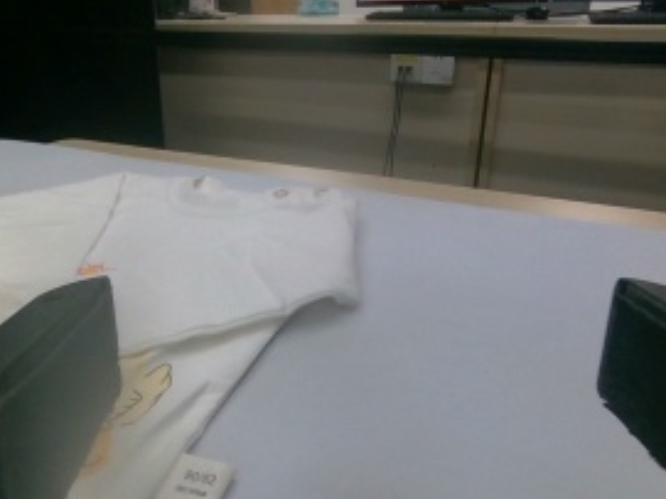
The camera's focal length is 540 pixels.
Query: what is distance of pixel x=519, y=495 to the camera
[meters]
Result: 0.193 meters
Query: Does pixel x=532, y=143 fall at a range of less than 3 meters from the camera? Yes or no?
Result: yes
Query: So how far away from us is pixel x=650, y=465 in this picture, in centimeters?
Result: 20.5 centimeters
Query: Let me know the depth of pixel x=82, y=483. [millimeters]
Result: 191 millimeters
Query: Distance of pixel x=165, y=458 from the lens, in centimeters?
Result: 20.2 centimeters
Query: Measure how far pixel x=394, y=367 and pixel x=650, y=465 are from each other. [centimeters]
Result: 10.8 centimeters
